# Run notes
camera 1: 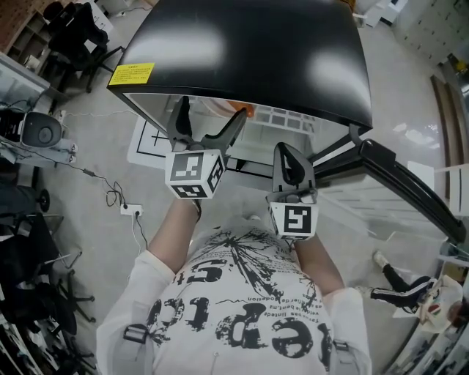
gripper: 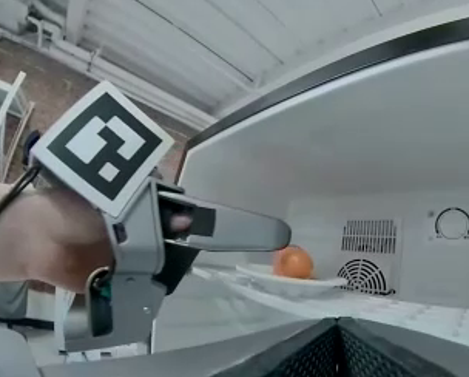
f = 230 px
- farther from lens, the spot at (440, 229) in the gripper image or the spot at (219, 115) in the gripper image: The spot at (219, 115) in the gripper image
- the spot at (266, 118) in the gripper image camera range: 198 millimetres
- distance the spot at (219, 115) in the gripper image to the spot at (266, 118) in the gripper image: 2799 millimetres
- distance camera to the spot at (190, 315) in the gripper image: 304 millimetres
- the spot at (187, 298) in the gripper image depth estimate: 306 millimetres
